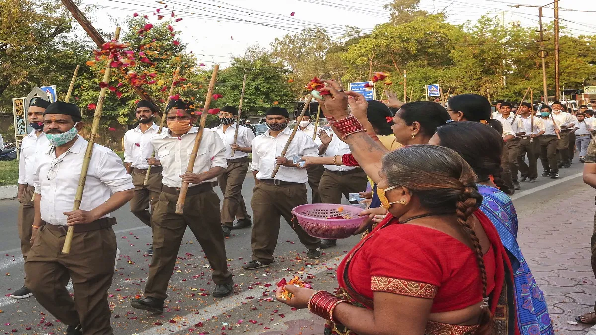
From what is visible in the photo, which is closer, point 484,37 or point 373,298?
point 373,298

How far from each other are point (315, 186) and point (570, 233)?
13.2 feet

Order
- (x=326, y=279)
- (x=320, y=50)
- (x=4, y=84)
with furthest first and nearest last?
(x=320, y=50), (x=4, y=84), (x=326, y=279)

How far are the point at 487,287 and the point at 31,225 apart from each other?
16.5 feet

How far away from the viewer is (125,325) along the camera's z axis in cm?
475

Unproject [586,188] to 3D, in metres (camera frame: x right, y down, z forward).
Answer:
(6.22, 0.46, 12.16)

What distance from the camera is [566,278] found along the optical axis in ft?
18.9

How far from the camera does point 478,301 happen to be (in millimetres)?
2037

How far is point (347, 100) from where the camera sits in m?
3.05

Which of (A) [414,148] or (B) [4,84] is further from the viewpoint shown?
(B) [4,84]

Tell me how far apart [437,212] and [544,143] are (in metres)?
14.7

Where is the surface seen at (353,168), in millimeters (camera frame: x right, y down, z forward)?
(814, 22, 8203)

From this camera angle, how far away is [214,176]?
18.5ft

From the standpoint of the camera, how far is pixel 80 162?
13.8 feet

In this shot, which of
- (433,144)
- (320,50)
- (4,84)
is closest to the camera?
(433,144)

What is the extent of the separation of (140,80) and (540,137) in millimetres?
12956

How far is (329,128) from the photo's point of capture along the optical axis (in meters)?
13.4

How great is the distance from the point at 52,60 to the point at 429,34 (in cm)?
2801

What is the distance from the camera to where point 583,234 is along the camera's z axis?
309 inches

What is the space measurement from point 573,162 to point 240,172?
1414 centimetres

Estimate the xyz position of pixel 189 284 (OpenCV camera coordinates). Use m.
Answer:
(-1.14, 1.23, 5.91)

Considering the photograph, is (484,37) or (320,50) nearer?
(484,37)

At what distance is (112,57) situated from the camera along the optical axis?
14.3ft
